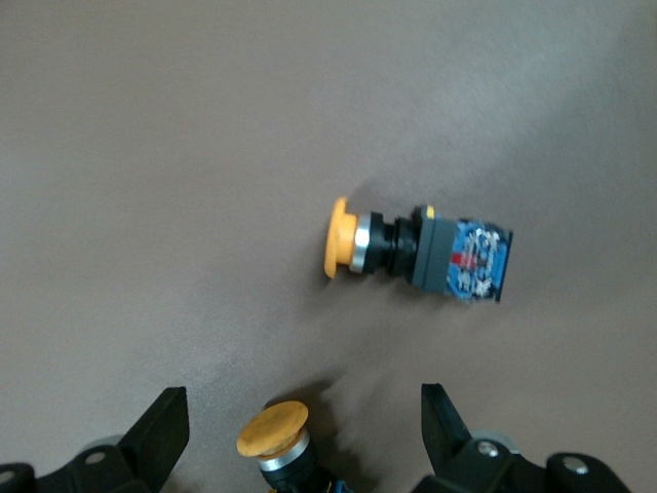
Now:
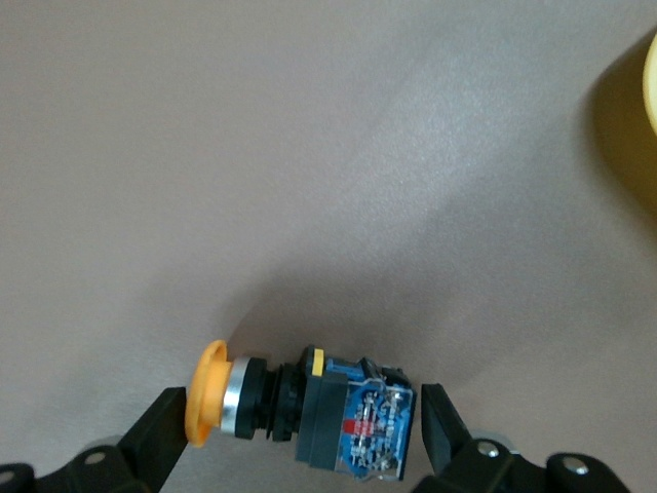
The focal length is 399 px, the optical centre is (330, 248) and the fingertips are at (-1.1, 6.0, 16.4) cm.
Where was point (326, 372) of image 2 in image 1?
[437, 219]
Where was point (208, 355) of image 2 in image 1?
[341, 206]
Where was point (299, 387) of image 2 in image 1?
[414, 232]
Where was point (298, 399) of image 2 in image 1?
[414, 240]
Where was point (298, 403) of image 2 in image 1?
[414, 243]
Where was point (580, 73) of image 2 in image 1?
out of view
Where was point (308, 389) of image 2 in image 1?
[424, 230]
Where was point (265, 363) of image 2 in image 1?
[382, 217]
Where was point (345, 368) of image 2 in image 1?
[451, 219]
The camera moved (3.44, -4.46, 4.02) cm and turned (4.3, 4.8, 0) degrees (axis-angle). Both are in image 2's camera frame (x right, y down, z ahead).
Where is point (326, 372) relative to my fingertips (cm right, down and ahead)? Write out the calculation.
In image 1: (437, 219)
Lens distortion: small
With the camera's turn undone = (437, 219) rotated by (-4.3, -4.8, 0) degrees = (402, 249)
Parallax in y = 249 − 372 = -123 px
Pixels from centre = 249 − 248 = 1 px
Depth = (focal length × move down − pixels from centre × move ahead) / parallax = (399 × (-4.46) − 1 × 4.02) / (-123) = (-1779.54 − 4.02) / (-123) = -1783.56 / (-123) = 14.5 cm
Right of the camera = (x − centre x) × depth / focal length = (326 − 330) × 14.5 / 399 = -0.1 cm
Down from the camera = (y − centre y) × depth / focal length = (372 − 248) × 14.5 / 399 = 4.5 cm
Offset = (right, down, depth) − fingertips = (-0.1, 4.5, 14.5) − (-1.1, 6.0, 16.4) = (1.0, -1.5, -1.9) cm
Would the fingertips close on that exact spot? maybe
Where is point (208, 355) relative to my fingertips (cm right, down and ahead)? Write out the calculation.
In image 1: (341, 206)
Lens distortion: small
With the camera's turn undone = (341, 206) rotated by (-4.3, -4.8, 0) degrees = (308, 236)
Parallax in y = 236 − 355 = -119 px
Pixels from centre = 236 − 248 = -12 px
Depth = (focal length × move down − pixels from centre × move ahead) / parallax = (399 × (-4.46) − (-12) × 4.02) / (-119) = (-1779.54 − (-48.24)) / (-119) = -1731.3 / (-119) = 14.5 cm
Right of the camera = (x − centre x) × depth / focal length = (208 − 330) × 14.5 / 399 = -4.4 cm
Down from the camera = (y − centre y) × depth / focal length = (355 − 248) × 14.5 / 399 = 3.9 cm
Offset = (right, down, depth) − fingertips = (-4.4, 3.9, 14.5) − (-1.1, 6.0, 16.4) = (-3.3, -2.1, -1.9) cm
Would the fingertips close on that exact spot? no
